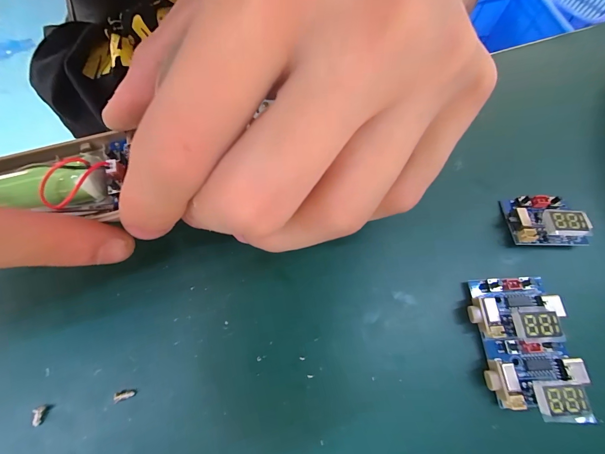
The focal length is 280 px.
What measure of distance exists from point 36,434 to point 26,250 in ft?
0.24

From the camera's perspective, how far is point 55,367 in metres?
0.11

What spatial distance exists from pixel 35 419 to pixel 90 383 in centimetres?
1.8

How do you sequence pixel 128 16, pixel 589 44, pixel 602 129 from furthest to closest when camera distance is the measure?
pixel 128 16 > pixel 589 44 > pixel 602 129

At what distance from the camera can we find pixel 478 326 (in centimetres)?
10.7

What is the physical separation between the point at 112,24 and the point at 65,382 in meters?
0.32

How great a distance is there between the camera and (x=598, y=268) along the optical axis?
13.2 cm

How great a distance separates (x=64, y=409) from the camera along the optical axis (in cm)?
10.1

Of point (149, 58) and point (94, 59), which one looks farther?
point (94, 59)

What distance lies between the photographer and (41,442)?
9.8cm

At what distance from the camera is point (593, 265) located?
135mm

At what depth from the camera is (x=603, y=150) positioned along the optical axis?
14.3cm

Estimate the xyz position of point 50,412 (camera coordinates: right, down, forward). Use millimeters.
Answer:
(-90, 66, 101)

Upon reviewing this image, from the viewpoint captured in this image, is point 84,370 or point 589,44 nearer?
point 84,370

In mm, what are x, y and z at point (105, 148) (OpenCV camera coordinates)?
(-73, -29, 105)

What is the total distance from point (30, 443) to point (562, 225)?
20.6 centimetres

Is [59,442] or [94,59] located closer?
[59,442]

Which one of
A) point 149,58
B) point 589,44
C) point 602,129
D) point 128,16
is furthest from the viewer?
point 128,16

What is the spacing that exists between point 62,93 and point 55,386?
27.6 cm

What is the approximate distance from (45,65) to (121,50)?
3.11 inches

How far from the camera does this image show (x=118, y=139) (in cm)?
10.3

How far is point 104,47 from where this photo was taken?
0.28 m

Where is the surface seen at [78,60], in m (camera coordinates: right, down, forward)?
(-0.210, -0.157, 0.268)
